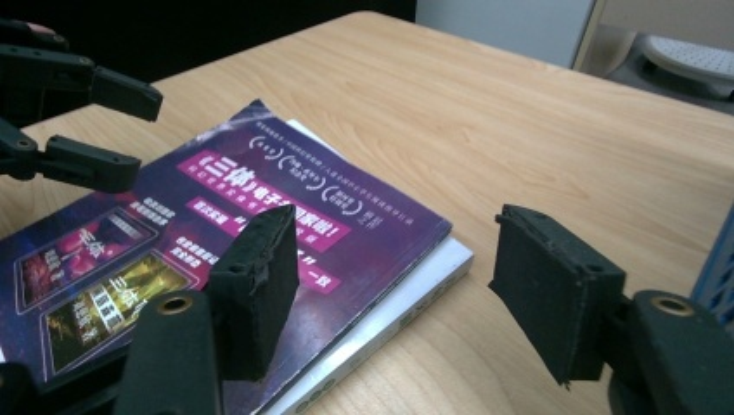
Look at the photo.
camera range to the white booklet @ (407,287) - 19.1cm.
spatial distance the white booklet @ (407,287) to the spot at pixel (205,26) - 141.5cm.
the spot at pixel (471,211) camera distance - 25.3cm.
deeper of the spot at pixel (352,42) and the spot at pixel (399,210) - The spot at pixel (352,42).
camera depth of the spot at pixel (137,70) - 121.8cm.
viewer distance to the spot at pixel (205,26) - 129.6cm.
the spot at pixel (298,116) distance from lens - 34.8cm.
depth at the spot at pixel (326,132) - 32.8cm.
